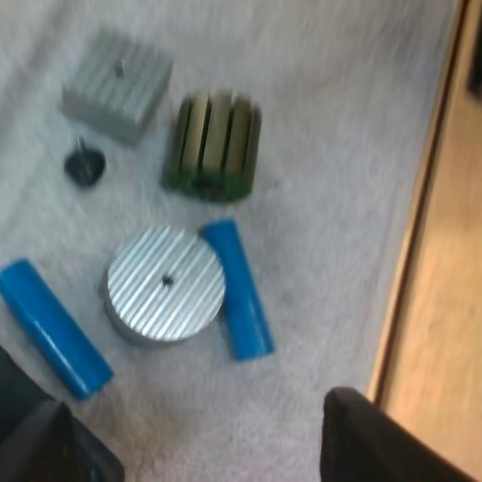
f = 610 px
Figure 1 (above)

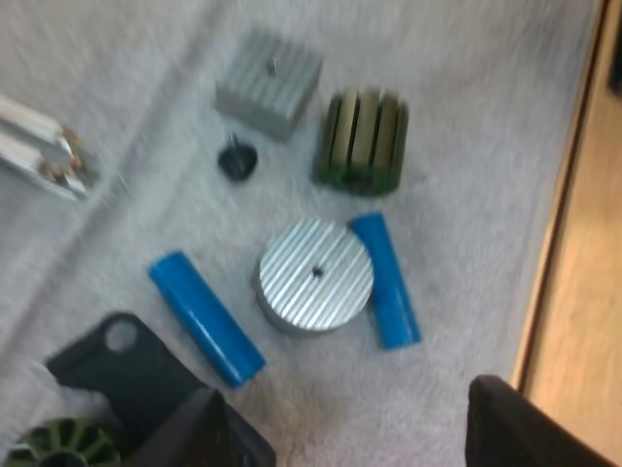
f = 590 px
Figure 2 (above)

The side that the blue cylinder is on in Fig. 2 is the left.
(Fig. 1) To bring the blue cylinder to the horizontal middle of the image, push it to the right.
